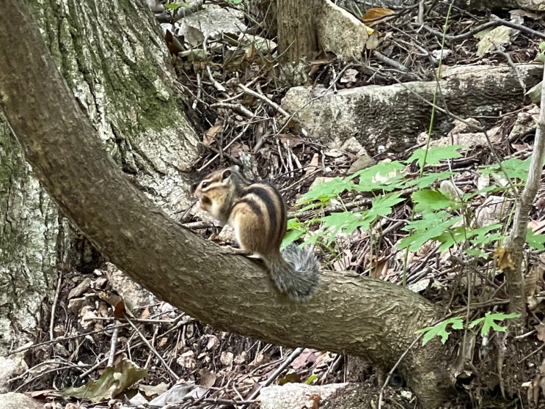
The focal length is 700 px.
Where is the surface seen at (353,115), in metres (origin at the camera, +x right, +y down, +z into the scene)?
(0.57, -0.63, 5.01)

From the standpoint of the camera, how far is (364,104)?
5.00 m

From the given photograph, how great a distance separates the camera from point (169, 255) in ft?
7.91

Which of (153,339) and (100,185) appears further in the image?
(153,339)

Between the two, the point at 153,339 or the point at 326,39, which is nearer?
the point at 153,339

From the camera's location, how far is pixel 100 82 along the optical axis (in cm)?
455

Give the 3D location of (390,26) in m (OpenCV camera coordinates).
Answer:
(1.00, -1.51, 5.96)

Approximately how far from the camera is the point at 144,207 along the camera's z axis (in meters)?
2.35

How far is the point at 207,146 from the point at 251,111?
2.19 ft

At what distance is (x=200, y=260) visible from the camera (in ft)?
8.19

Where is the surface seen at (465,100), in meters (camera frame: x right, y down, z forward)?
(1.35, -0.73, 4.95)

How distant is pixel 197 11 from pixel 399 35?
1.90m

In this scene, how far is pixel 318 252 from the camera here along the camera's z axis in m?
4.14

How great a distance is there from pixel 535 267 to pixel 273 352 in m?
1.51

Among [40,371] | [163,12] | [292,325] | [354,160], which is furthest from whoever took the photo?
[163,12]

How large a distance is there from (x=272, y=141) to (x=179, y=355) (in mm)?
1792

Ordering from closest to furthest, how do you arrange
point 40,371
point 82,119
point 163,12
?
1. point 82,119
2. point 40,371
3. point 163,12

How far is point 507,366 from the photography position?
2.75 metres

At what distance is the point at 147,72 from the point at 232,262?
8.52 feet

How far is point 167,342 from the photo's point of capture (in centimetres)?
406

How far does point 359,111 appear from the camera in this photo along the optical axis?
5000 millimetres

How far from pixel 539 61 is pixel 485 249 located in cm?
247

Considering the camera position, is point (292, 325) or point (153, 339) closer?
point (292, 325)
